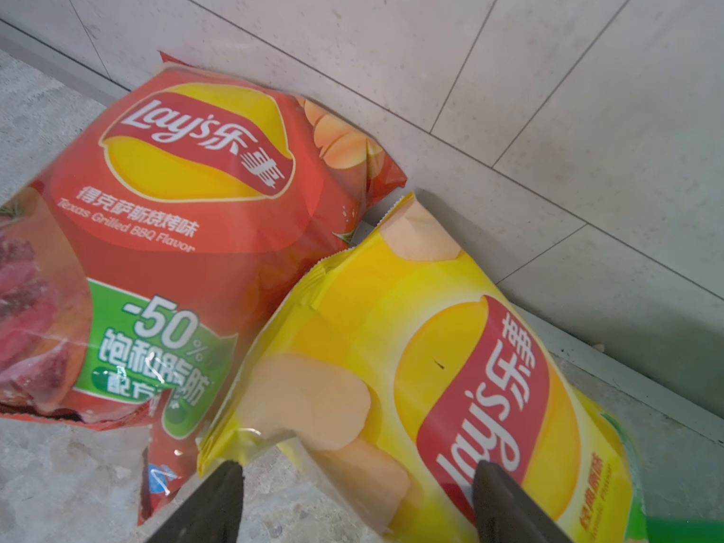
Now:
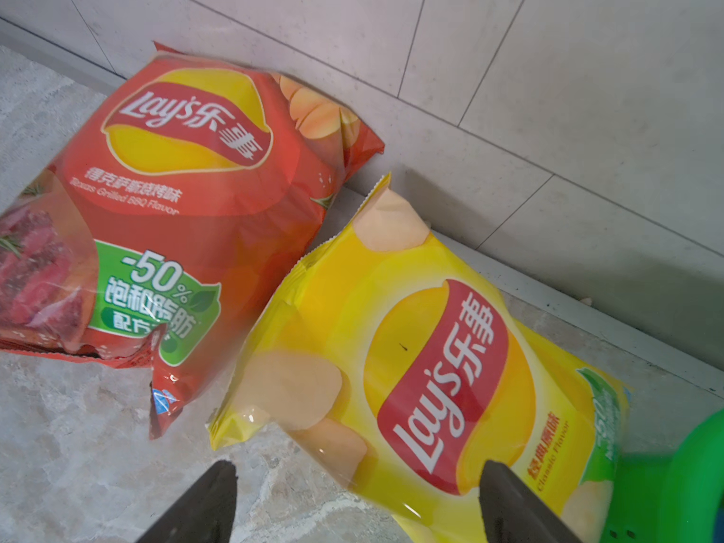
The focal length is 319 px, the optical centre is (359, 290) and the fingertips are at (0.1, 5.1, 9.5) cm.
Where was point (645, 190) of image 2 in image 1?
[681, 246]
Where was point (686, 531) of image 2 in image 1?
out of view
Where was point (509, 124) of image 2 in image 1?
[549, 170]
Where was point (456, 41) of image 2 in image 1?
[505, 80]
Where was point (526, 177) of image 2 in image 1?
[557, 223]
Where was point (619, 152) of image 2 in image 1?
[661, 208]
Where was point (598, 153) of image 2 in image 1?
[639, 206]
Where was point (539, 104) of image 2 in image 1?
[586, 152]
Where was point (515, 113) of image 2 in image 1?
[557, 160]
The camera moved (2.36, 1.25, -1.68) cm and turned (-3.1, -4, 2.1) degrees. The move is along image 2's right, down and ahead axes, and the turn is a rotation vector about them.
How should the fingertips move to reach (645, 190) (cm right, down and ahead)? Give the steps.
Match in image 1: (681, 246)
Lens distortion: small
With the camera's turn undone = (681, 246) rotated by (3.1, 4, -2.1) degrees = (731, 211)
Disparity in x = 731 - 645 = 86 px
Pixels from centre = 731 - 359 = 372 px
Depth = (focal length * move right - pixels from centre * move ahead) / disparity = (319 * 2.36 - 372 * (-1.68)) / 86 = (752.84 - (-624.96)) / 86 = 1377.8 / 86 = 16.0 cm
Right of the camera: about 14.4 cm
Down from the camera: about -4.7 cm
From the fingertips = (right, down, depth) - fingertips = (14.4, -4.7, 16.0) - (0.1, 5.1, 9.5) = (14.3, -9.8, 6.5) cm
Is that point where the fingertips would close? no
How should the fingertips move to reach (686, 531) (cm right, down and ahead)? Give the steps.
Match in image 1: out of view, so can't triangulate
Estimated depth: about 11.6 cm
Right of the camera: about 12.0 cm
Down from the camera: about 8.2 cm
From the fingertips = (right, down, depth) - fingertips = (12.0, 8.2, 11.6) - (0.1, 5.1, 9.5) = (11.9, 3.1, 2.1) cm
Is that point where the fingertips would close? no
